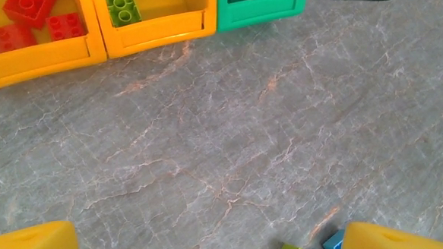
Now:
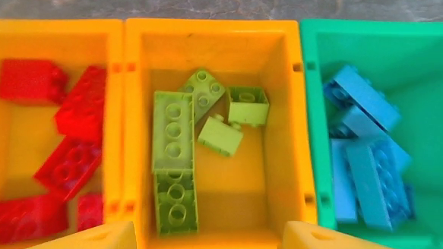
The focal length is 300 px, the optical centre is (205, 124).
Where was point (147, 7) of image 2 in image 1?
out of view
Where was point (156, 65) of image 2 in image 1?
out of view
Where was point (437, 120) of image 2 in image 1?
out of view
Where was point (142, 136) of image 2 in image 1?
out of view
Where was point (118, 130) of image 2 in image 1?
out of view
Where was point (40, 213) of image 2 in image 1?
[17, 36]
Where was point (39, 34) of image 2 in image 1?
out of view
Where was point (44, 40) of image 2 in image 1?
out of view
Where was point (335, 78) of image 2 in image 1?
out of view
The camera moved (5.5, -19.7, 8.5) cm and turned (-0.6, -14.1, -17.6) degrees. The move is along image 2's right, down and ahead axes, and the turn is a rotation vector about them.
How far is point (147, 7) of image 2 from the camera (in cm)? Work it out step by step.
Same point in image 1: out of view, so can't triangulate
Depth ≈ 28.5 cm
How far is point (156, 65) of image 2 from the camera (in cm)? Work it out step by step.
Same point in image 1: out of view, so can't triangulate
Depth ≈ 25.8 cm
